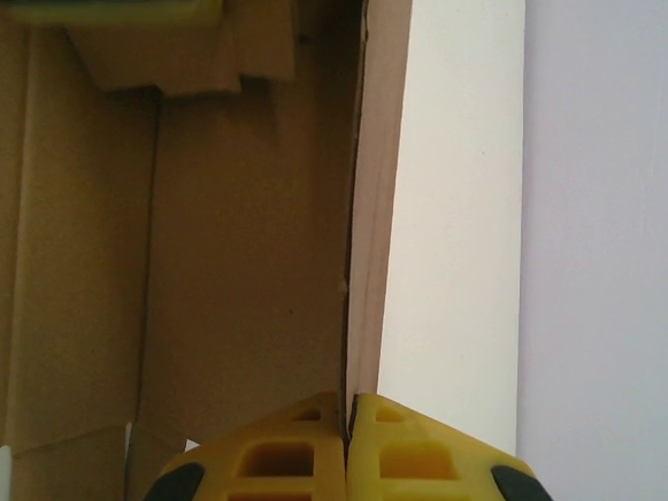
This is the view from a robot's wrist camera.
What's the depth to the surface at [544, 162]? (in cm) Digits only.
47.1

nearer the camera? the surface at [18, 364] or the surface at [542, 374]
surface at [18, 364]

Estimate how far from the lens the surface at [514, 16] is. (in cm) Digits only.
42.8

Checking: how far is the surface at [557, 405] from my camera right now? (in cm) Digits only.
52.8

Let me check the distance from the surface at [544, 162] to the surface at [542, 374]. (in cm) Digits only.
25.2

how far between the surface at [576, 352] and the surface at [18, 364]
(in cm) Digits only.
52.0

